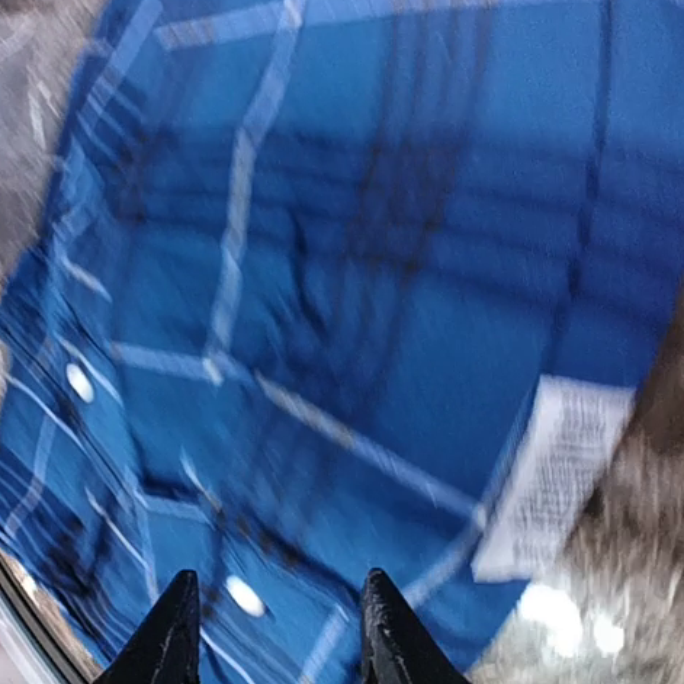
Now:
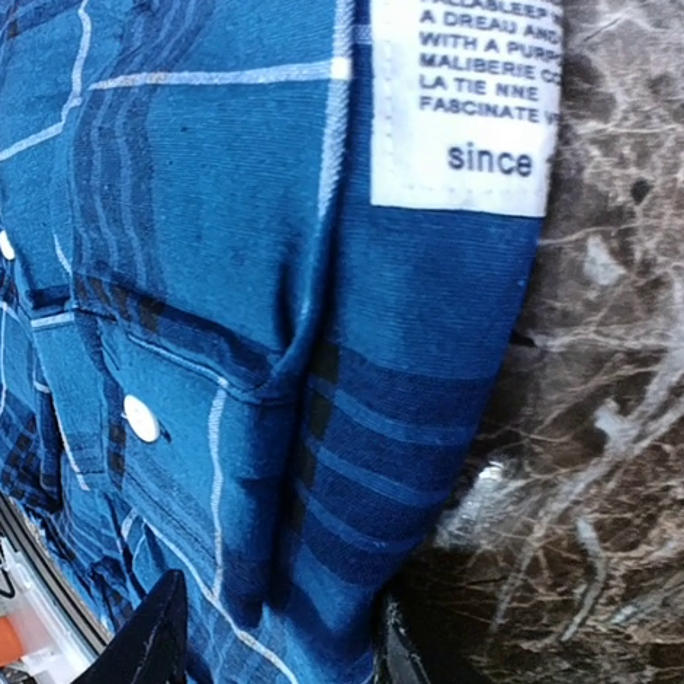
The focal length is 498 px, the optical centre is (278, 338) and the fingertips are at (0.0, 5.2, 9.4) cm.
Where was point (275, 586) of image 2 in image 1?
out of view
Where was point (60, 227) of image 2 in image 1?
[199, 456]
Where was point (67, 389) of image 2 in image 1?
[167, 553]
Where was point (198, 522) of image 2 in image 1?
[284, 665]
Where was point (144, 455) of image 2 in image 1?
[240, 617]
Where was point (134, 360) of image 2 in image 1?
[264, 576]
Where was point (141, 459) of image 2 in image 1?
[236, 617]
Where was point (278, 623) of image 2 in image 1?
out of view
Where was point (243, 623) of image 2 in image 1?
out of view
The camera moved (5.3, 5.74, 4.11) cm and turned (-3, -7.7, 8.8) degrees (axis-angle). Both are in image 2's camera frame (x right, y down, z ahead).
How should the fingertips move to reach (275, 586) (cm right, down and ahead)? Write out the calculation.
Same point in image 1: out of view, so can't triangulate
Depth ~ 9.5 cm
Right of the camera ~ -0.1 cm
Down from the camera ~ 5.2 cm
From the fingertips = (right, down, depth) - fingertips = (-0.1, 5.2, 9.5) - (0.0, 5.2, 9.4) = (-0.1, 0.0, 0.1) cm
Would the fingertips close on that exact spot? yes
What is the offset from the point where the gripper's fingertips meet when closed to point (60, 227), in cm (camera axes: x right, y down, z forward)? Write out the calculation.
Same point in image 1: (199, 456)
Lens distortion: large, but it mostly cancels out here
Corrected for the turn = (199, 456) rotated by (3, 7.7, -8.8) degrees = (283, 433)
Shift in x = 283 - 60 = 223 px
Pixels from centre = 283 - 278 = 5 px
Depth = (focal length * move right - pixels from centre * move ahead) / shift = (498 * 5.3 - 5 * 4.11) / 223 = (2639.4 - 20.55) / 223 = 2618.85 / 223 = 11.7 cm
Right of the camera ~ -5.6 cm
Down from the camera ~ -2.9 cm
From the fingertips = (right, down, depth) - fingertips = (-5.6, -2.9, 11.7) - (0.0, 5.2, 9.4) = (-5.6, -8.1, 2.3) cm
Would the fingertips close on that exact spot? no
